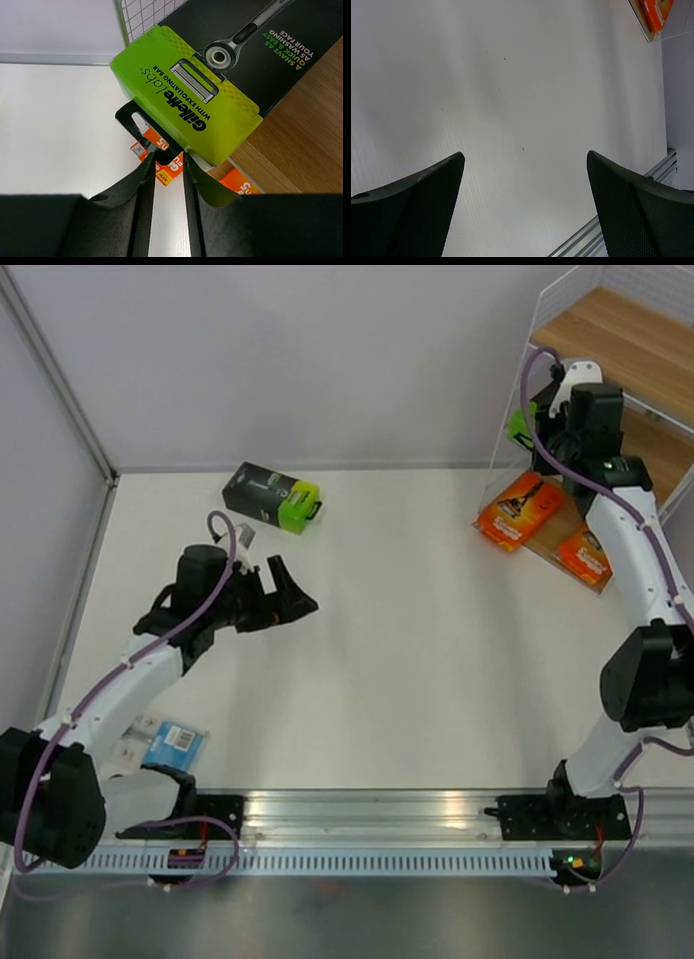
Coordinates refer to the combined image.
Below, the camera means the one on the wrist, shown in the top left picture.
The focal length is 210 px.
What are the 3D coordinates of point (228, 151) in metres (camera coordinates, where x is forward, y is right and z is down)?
(0.121, 0.034, 0.013)

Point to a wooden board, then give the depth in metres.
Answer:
[292, 144], 0.179 metres

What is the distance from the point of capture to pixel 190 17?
0.139 meters

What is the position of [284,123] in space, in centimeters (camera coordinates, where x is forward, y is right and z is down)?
(18.3, 10.0, -0.4)

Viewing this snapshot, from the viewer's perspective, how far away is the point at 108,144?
1.399 feet

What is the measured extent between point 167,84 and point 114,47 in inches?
15.01

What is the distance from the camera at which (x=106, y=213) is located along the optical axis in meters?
0.043

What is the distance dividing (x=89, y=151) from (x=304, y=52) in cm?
39.4

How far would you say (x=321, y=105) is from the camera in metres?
0.189

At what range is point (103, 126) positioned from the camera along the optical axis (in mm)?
435

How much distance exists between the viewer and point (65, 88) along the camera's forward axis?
0.455 metres

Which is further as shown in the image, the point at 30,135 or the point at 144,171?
the point at 30,135

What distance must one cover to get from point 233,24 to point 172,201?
13.38 inches

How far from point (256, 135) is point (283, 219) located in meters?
0.159

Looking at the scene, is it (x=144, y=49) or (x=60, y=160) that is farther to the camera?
(x=60, y=160)

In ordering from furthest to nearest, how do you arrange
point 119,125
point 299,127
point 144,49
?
point 119,125 > point 299,127 > point 144,49

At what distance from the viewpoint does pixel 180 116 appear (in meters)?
0.124

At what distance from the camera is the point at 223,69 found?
5.15 inches
